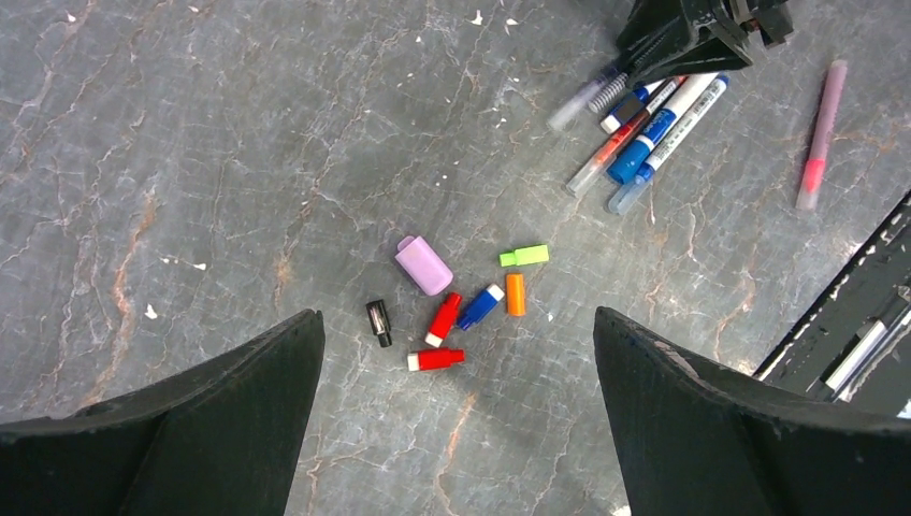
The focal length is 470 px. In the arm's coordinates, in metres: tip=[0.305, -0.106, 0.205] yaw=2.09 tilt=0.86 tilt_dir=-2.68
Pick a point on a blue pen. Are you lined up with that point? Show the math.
Blue pen: pixel (491, 295)
Where the gripper would land if lowered straight down: (443, 280)
Offset right in the picture ≈ 0.035 m
Offset up in the picture ≈ -0.012 m
Picture right, in the arm's axes = (cos(yaw), sin(yaw)) = (cos(2.09), sin(2.09)) = (-0.496, 0.868)
Picture up, in the arm's axes = (-sin(yaw), cos(yaw)) = (-0.868, -0.496)
Move = offset right * picture right + offset up * picture up = 0.035 * (-0.496, 0.868) + (-0.012) * (-0.868, -0.496) = (-0.007, 0.036) m
Target = tip + move = (0.305, -0.106) + (-0.007, 0.036) = (0.298, -0.070) m
Distance to move = sqrt((-0.007)^2 + 0.036^2) = 0.037 m
Lined up (within 0.02 m)? 0.037 >= 0.02, so no
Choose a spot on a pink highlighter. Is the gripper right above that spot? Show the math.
Pink highlighter: pixel (419, 260)
Where the gripper would land if lowered straight down: (443, 280)
Offset right in the picture ≈ -0.016 m
Offset up in the picture ≈ 0.014 m
Picture right, in the arm's axes = (cos(yaw), sin(yaw)) = (cos(2.09), sin(2.09)) = (-0.496, 0.868)
Picture up, in the arm's axes = (-sin(yaw), cos(yaw)) = (-0.868, -0.496)
Move = offset right * picture right + offset up * picture up = -0.016 * (-0.496, 0.868) + 0.014 * (-0.868, -0.496) = (-0.004, -0.021) m
Target = tip + move = (0.305, -0.106) + (-0.004, -0.021) = (0.301, -0.127) m
Distance to move = sqrt((-0.004)^2 + (-0.021)^2) = 0.021 m
Lined up (within 0.02 m)? 0.021 >= 0.02, so no
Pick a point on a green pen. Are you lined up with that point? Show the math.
Green pen: pixel (530, 255)
Where the gripper would land if lowered straight down: (443, 280)
Offset right in the picture ≈ 0.063 m
Offset up in the picture ≈ 0.017 m
Picture right, in the arm's axes = (cos(yaw), sin(yaw)) = (cos(2.09), sin(2.09)) = (-0.496, 0.868)
Picture up, in the arm's axes = (-sin(yaw), cos(yaw)) = (-0.868, -0.496)
Move = offset right * picture right + offset up * picture up = 0.063 * (-0.496, 0.868) + 0.017 * (-0.868, -0.496) = (-0.046, 0.046) m
Target = tip + move = (0.305, -0.106) + (-0.046, 0.046) = (0.259, -0.060) m
Distance to move = sqrt((-0.046)^2 + 0.046^2) = 0.065 m
Lined up (within 0.02 m)? 0.065 >= 0.02, so no
